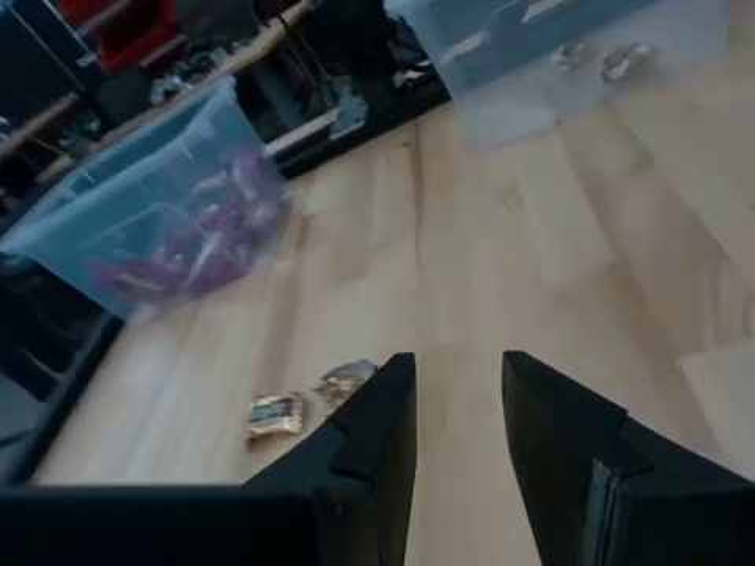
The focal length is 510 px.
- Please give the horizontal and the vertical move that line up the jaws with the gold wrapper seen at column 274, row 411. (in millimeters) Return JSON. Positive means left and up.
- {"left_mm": 99, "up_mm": -139}
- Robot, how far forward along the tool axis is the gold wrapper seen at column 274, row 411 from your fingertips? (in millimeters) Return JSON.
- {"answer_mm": 196}
